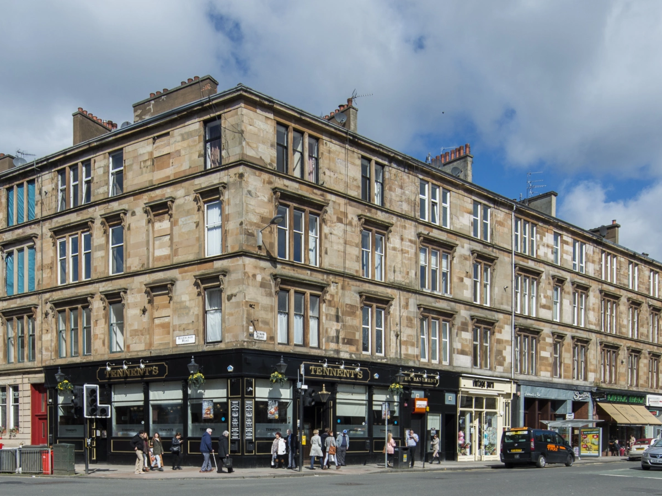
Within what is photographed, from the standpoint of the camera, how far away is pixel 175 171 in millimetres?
32854

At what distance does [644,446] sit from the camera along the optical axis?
49.7 meters

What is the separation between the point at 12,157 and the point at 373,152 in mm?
18759

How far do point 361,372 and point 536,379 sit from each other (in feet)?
54.4

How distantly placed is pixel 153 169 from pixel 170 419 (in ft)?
33.5

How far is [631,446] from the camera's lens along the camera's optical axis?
51.4m

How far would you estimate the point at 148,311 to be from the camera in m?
32.8

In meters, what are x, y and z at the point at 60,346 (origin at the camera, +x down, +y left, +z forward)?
(4.45, 12.17, 36.31)

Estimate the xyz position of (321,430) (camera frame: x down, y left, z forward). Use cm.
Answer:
(722, 37, 3275)

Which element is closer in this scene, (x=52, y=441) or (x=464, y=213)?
(x=52, y=441)

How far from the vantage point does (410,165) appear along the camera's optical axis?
39.7 meters

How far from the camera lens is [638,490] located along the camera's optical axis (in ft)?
77.0

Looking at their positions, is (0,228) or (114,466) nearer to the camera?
(114,466)

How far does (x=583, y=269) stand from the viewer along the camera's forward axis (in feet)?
178

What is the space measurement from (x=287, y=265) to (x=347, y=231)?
4182 mm

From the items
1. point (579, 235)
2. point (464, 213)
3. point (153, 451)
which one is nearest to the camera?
point (153, 451)

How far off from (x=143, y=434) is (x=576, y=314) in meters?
31.8

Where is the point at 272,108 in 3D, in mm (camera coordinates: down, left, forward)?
(-5464, 2299, 32110)

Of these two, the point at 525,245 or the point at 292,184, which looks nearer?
the point at 292,184

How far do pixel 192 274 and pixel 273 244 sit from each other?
3350 mm

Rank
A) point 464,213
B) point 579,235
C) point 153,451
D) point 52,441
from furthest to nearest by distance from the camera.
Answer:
point 579,235 > point 464,213 > point 52,441 > point 153,451

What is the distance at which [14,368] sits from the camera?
3797 centimetres

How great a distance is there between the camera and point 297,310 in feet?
107
